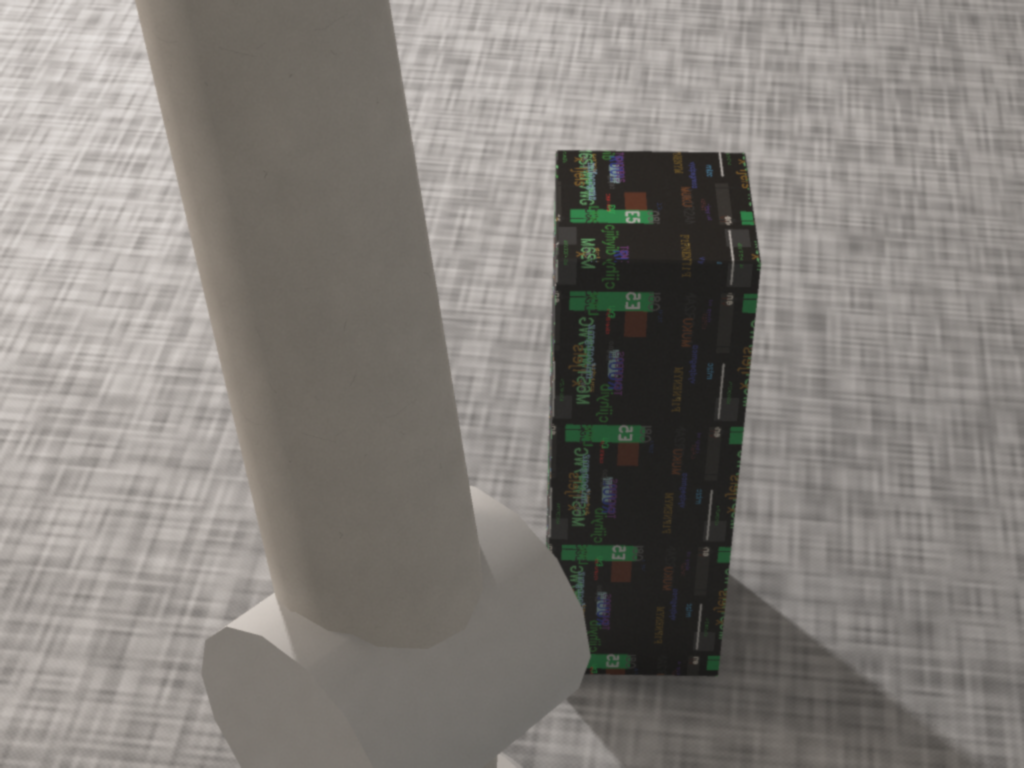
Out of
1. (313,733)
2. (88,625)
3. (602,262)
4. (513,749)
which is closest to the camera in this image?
(313,733)

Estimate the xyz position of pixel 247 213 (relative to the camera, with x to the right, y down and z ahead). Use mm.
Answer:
(-72, -46, 542)

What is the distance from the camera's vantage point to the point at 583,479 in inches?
30.16

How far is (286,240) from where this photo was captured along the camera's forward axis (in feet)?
1.78

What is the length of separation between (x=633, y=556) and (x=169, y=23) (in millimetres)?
344

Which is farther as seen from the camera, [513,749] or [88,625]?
[88,625]

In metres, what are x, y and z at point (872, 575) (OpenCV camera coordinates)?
(0.159, 0.084, 0.882)

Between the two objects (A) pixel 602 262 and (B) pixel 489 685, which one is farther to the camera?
(A) pixel 602 262

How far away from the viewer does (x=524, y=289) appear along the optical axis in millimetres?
1047

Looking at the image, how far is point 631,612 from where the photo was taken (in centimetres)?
81.1

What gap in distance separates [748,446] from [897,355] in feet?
0.35

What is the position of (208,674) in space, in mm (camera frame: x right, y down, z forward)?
(-100, 95, 658)

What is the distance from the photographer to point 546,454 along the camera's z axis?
0.94m

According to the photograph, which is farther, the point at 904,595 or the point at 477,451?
the point at 477,451

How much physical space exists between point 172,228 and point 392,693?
529mm

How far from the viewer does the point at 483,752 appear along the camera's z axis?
64.7cm

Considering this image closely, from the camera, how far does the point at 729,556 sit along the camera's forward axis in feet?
2.59

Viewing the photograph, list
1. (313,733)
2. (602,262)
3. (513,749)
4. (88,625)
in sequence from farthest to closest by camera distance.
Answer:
1. (88,625)
2. (513,749)
3. (602,262)
4. (313,733)

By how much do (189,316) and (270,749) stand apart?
0.41 m

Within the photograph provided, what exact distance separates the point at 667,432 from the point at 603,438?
0.079 ft

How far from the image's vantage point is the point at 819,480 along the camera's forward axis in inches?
36.66

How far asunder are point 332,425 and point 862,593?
14.58 inches

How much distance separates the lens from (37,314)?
40.42 inches
